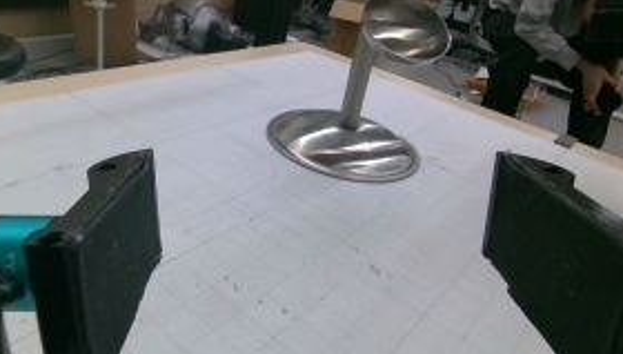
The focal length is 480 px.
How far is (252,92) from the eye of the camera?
0.54 meters

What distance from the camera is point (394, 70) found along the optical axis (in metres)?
3.23

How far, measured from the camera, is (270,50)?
769mm

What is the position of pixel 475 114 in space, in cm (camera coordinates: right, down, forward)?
(20.6, -8.0, 62.6)

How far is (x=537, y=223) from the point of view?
89mm

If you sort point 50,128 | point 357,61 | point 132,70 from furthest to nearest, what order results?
point 132,70, point 357,61, point 50,128

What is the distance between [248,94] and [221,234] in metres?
0.26

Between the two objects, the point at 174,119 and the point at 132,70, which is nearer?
the point at 174,119

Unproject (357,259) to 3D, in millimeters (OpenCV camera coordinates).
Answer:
(29, 53, 318)

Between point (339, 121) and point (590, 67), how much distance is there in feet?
5.44

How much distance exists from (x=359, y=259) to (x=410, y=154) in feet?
0.59

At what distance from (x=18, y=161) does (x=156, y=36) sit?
8.147 ft

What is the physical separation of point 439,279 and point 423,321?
4.5 centimetres

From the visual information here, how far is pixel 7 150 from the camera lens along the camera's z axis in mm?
344

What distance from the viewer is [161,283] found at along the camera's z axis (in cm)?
26.3

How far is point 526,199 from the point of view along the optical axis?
0.302 feet

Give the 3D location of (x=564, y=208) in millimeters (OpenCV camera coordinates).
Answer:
(41, 5, 82)

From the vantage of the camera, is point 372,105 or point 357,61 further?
point 372,105

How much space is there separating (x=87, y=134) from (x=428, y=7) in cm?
29.6

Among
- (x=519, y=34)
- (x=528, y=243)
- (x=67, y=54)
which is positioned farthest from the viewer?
(x=67, y=54)

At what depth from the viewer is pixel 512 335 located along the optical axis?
0.940ft

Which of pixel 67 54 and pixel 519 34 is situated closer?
pixel 519 34

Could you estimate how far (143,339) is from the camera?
0.753ft
